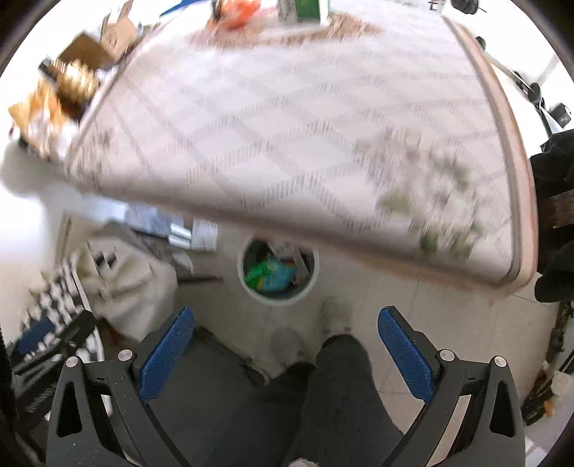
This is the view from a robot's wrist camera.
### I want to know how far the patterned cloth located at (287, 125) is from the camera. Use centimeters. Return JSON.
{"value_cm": 20.5}

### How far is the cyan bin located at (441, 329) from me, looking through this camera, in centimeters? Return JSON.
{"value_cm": null}

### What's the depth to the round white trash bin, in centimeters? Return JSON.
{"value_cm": 74.8}

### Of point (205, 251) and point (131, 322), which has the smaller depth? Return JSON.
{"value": "point (131, 322)"}

